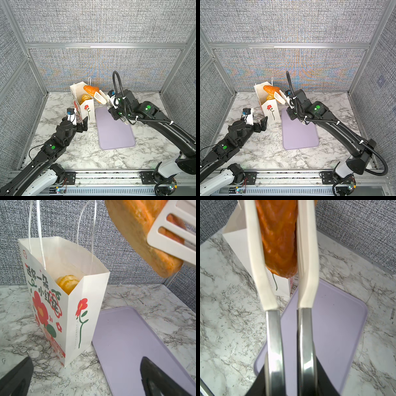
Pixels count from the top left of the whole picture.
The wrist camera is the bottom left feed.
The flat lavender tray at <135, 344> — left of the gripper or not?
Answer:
no
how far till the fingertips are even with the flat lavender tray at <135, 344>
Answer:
around 23.6 centimetres
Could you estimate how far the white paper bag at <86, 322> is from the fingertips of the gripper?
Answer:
around 17.9 centimetres
